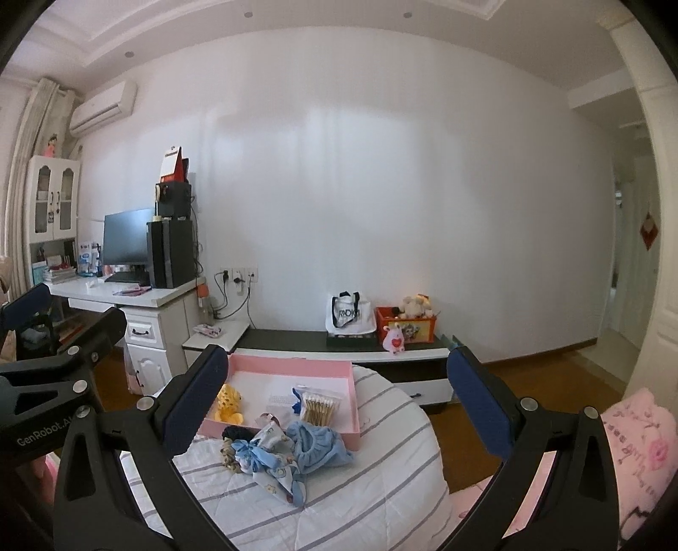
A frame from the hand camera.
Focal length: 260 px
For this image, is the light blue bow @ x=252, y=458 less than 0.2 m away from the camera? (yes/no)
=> no
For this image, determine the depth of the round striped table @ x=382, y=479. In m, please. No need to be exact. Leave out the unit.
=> 0.29
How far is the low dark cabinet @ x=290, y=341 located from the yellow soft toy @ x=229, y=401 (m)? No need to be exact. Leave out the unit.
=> 1.10
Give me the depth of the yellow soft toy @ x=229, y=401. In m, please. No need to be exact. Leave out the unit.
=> 0.41
